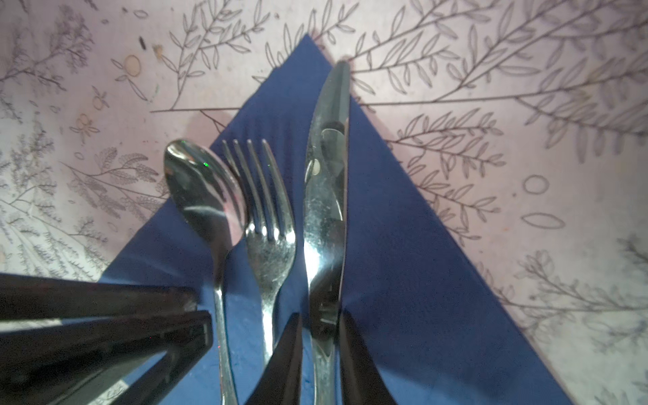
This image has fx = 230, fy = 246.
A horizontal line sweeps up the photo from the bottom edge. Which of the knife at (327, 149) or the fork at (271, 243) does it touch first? The fork
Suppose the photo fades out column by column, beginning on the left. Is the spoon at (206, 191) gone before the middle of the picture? Yes
